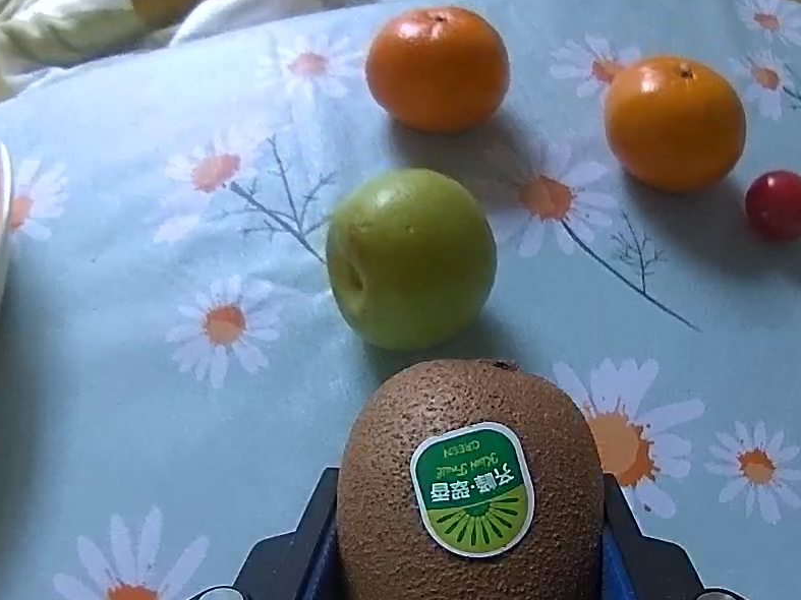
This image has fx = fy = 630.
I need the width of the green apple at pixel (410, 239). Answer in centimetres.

Roughly 4.9 cm.

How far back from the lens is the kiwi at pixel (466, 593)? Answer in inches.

Around 3.5 in.

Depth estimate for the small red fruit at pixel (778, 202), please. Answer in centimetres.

It's 22.6 cm away.

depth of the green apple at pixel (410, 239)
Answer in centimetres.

Looks like 16.5 cm.

